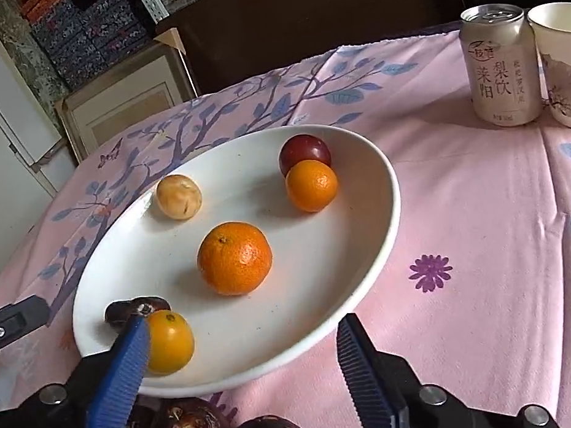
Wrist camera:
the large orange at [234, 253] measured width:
0.044 meters
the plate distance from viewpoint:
0.236 meters
